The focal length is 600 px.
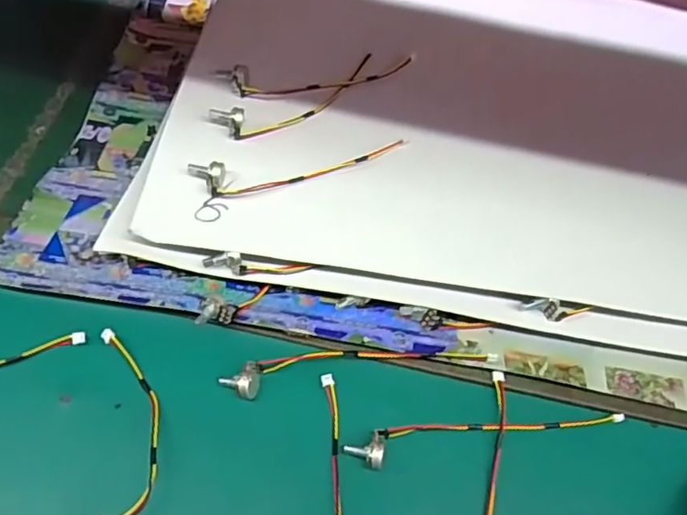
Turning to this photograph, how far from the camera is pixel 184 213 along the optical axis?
0.412 meters

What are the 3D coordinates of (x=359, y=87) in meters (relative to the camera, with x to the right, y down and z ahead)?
(0.012, -0.136, 0.479)

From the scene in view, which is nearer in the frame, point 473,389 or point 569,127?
point 473,389

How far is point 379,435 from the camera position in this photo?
1.199ft

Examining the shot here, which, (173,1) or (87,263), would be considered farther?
(173,1)

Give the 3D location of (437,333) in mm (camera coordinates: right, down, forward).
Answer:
(64, 52, 408)

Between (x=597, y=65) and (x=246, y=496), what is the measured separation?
0.492 meters

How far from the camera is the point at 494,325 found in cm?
41.6

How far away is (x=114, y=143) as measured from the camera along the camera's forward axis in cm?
50.3

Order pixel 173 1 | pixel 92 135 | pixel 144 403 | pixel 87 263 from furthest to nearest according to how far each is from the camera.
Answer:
pixel 173 1, pixel 92 135, pixel 87 263, pixel 144 403

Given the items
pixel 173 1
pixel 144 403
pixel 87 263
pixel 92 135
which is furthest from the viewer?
pixel 173 1

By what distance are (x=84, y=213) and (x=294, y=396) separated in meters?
0.217

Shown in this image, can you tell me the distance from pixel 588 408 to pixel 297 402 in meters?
0.190

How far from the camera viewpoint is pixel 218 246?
0.402 metres

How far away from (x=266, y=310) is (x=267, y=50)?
8.69 inches

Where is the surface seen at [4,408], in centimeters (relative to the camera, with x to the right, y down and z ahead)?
(-21.1, 9.4, 37.3)

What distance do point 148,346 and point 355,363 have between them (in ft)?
0.444

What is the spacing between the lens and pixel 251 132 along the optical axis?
444 millimetres

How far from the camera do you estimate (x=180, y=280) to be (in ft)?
1.356

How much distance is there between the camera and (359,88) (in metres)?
0.480

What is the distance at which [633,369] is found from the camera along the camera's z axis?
407 mm

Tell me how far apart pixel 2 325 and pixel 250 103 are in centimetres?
23.1

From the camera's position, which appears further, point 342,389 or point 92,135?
point 92,135
